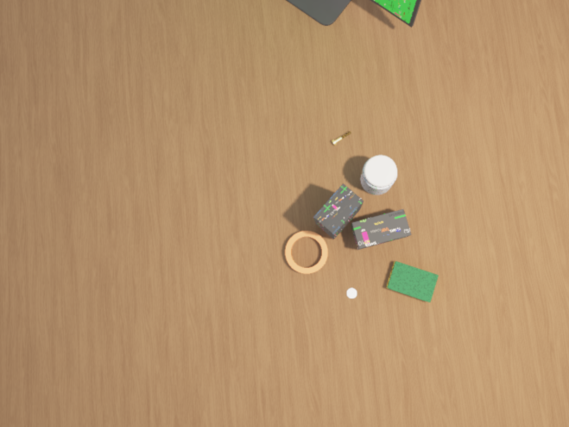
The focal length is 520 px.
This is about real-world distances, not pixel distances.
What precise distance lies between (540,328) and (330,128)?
26.89 inches

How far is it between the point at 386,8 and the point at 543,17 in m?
0.41

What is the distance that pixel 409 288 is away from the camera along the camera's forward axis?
1.22 meters

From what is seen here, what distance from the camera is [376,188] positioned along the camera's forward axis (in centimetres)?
118.2

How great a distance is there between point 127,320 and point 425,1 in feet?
3.64

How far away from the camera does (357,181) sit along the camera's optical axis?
1.29 metres

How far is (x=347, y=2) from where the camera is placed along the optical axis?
4.359 feet

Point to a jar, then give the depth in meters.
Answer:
(378, 175), 1.163 meters

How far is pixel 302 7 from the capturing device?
1339 mm

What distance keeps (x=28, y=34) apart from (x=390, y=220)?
1.11 metres

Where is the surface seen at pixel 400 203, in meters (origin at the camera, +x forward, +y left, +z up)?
(1.271, -0.284, 0.025)

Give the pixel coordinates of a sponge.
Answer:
(412, 281)

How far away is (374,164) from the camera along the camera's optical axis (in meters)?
1.17

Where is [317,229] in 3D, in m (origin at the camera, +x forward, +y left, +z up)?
(1.283, -0.081, -0.039)

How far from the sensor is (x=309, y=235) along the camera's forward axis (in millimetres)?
1259

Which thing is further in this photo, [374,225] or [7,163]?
[7,163]

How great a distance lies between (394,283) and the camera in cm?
122.4
